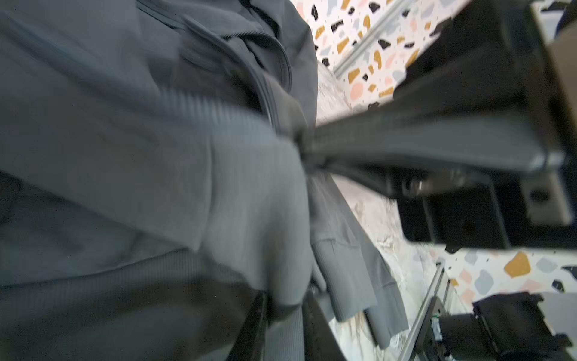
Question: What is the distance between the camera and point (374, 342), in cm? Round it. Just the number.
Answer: 25

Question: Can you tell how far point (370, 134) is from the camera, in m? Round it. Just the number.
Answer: 0.07

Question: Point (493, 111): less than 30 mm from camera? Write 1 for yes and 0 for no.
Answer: 0

